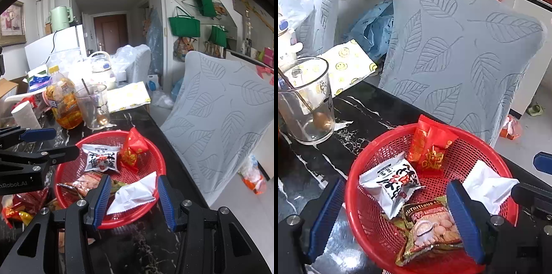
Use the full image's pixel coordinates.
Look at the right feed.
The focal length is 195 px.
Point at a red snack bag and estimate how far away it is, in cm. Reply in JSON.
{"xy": [431, 148], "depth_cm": 22.1}
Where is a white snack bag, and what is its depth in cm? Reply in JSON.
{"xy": [391, 185], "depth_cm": 19.1}
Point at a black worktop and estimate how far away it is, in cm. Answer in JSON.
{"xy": [293, 170], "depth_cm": 24.4}
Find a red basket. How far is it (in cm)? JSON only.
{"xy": [359, 221], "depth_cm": 15.6}
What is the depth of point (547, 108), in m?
1.603
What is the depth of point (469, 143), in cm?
22.7
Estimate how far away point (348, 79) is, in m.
0.349
